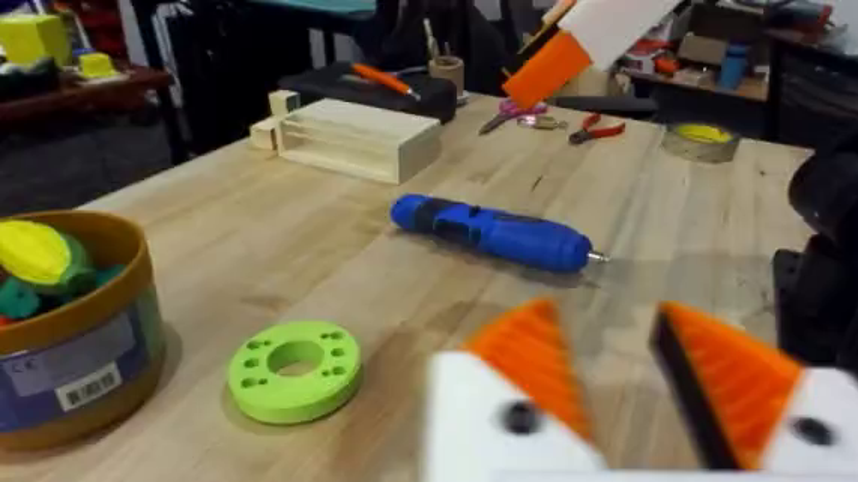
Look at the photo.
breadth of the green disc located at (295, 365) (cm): 8.3
